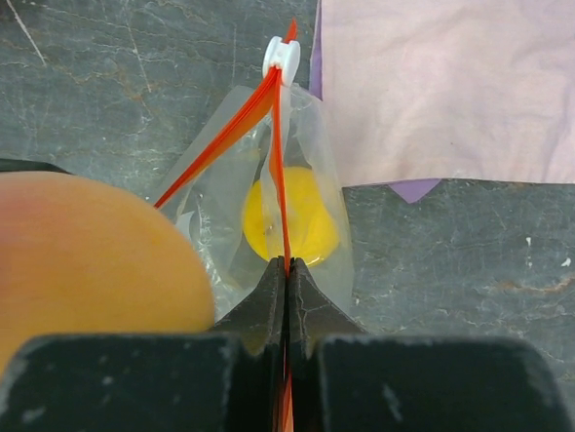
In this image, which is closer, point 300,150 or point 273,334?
point 273,334

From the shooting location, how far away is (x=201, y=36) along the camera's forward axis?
12.88 inches

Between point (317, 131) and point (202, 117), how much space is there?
0.334 ft

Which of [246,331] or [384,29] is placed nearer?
[246,331]

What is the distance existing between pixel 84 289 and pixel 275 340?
0.119 ft

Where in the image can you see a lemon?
(292, 214)

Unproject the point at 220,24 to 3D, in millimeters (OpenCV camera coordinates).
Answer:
(-57, -164, 327)

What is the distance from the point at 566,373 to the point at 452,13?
370 mm

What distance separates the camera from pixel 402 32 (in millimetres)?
322

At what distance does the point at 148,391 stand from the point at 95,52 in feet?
1.191

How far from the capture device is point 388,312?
0.363m

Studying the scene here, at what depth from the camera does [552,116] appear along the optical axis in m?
0.338

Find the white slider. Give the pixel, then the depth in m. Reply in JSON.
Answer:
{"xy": [283, 58], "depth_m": 0.130}

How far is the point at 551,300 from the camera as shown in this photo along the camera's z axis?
0.372 meters

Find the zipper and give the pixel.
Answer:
(229,131)

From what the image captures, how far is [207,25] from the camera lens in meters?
0.327

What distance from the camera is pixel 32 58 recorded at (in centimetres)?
32.1

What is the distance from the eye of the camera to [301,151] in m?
0.343

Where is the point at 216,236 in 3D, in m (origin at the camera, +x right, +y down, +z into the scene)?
(-0.066, 0.019, 0.355)
